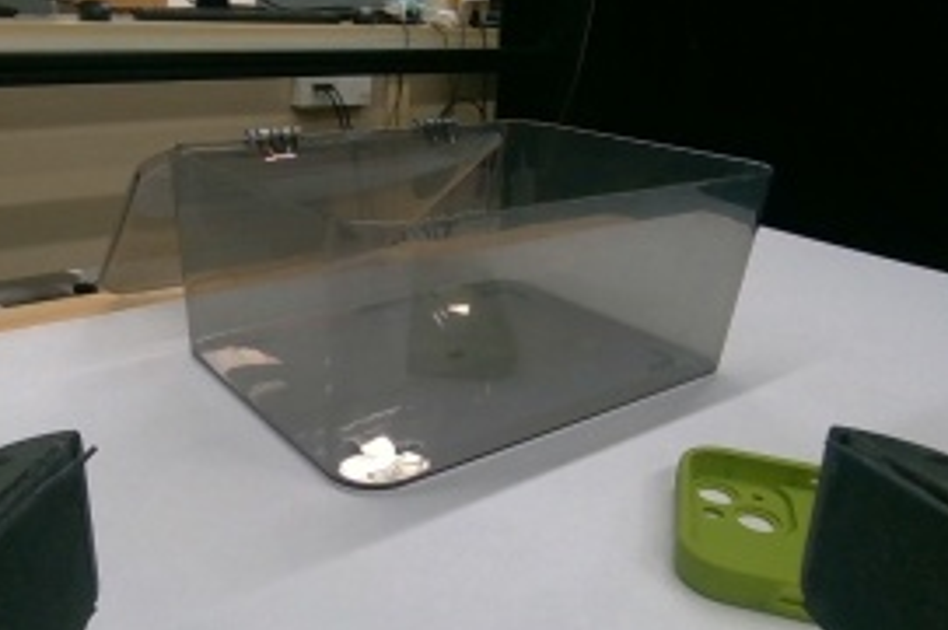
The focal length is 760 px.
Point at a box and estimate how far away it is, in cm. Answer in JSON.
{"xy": [463, 281], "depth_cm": 25.5}
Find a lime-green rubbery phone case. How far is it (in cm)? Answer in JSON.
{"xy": [746, 491], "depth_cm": 27.8}
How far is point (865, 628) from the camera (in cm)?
8.1
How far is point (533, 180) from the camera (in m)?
0.449
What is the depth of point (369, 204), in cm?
41.9
